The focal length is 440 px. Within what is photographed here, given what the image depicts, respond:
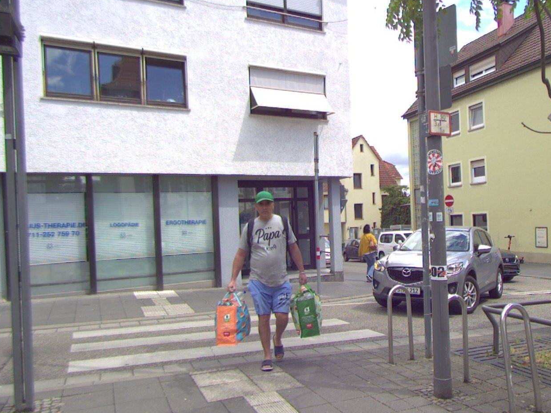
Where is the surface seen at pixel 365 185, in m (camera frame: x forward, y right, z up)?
(43.72, 9.18, 2.08)

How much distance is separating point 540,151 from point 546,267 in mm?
5751

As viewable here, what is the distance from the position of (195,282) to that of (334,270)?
394 centimetres

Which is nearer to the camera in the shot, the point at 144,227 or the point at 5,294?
the point at 5,294

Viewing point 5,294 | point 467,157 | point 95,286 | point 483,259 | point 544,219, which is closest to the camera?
point 483,259

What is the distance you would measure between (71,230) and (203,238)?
2.89 m

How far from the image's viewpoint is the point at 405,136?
28363 mm

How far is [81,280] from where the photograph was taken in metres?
10.4

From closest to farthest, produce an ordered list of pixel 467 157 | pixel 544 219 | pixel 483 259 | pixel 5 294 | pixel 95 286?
pixel 483 259, pixel 5 294, pixel 95 286, pixel 544 219, pixel 467 157

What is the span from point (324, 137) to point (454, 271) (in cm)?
603

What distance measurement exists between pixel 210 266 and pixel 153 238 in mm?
1595

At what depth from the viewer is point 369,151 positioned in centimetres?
4402

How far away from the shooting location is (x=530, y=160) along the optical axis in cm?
1893

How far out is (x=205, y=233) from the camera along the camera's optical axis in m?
11.4

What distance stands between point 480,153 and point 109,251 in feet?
61.7

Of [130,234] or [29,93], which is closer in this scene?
[29,93]

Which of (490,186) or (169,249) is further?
(490,186)

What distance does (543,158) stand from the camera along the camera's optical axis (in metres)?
18.3

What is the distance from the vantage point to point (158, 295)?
9.47 metres

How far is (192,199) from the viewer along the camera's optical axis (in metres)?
11.3

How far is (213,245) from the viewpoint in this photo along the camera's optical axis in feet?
37.0

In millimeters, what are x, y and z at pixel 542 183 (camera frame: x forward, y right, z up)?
(18335, 11991, 1021)

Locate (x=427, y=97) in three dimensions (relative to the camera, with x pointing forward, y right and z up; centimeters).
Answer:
(369, 133, 92)
